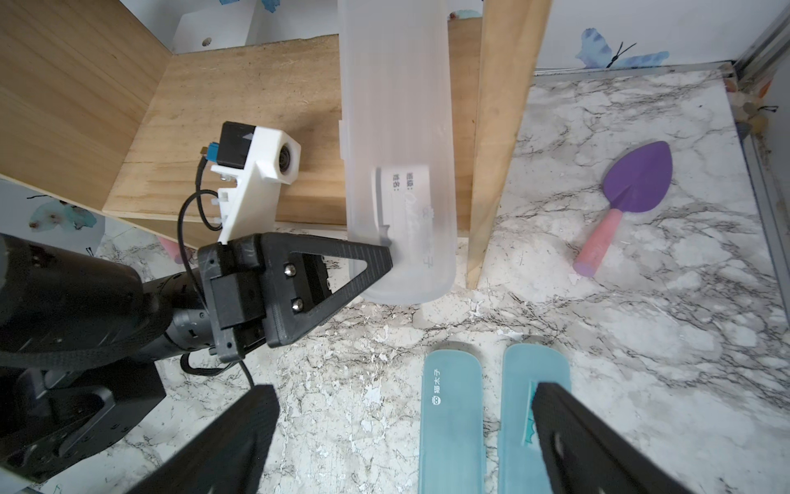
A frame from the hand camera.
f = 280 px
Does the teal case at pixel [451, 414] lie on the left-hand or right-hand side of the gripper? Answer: right
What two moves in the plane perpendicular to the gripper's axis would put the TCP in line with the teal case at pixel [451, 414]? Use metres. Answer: 0.065 to the right, 0.238 down
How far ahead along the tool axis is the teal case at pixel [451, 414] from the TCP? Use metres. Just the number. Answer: 0.156
